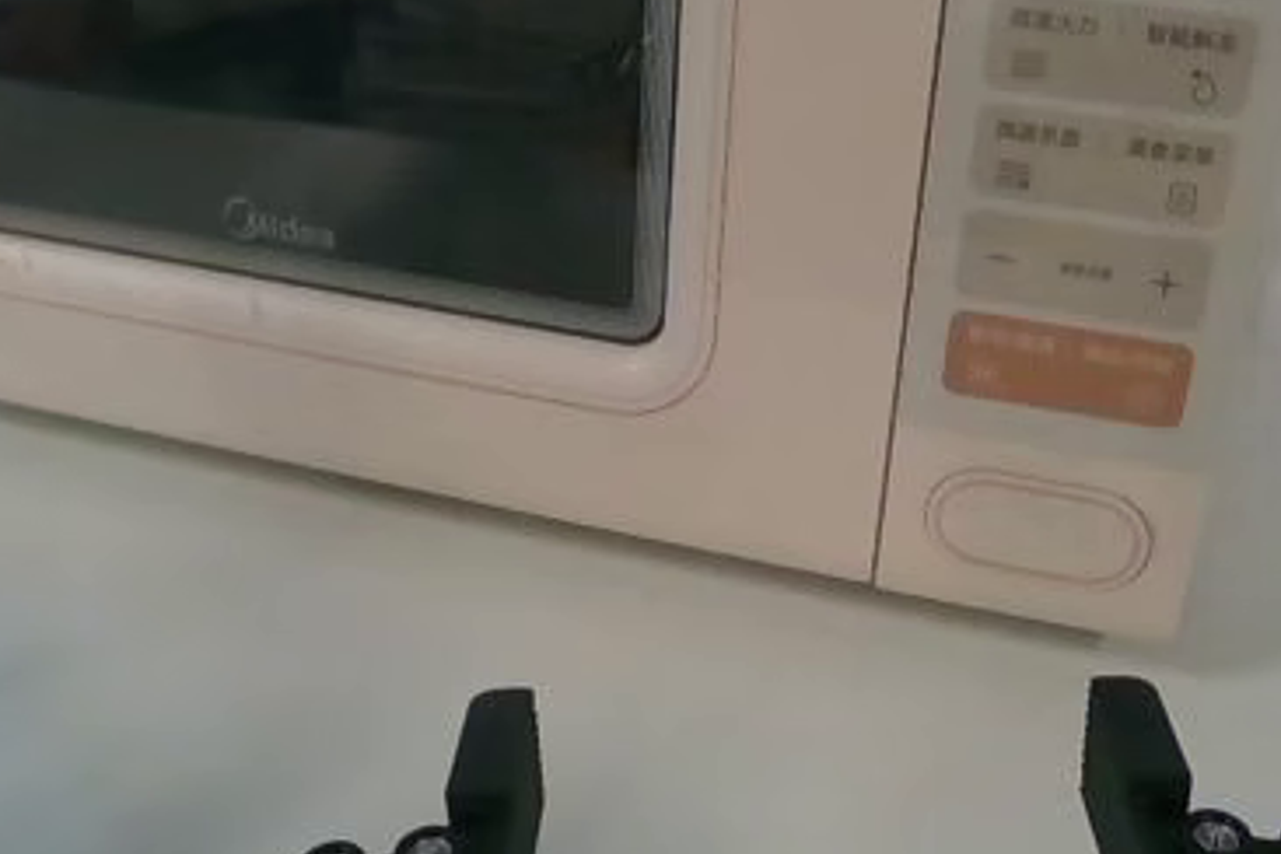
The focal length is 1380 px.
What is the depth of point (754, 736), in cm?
34.1
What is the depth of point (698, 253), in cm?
35.7
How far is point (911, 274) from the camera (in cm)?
34.2
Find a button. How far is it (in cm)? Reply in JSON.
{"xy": [1079, 537], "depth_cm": 35.7}
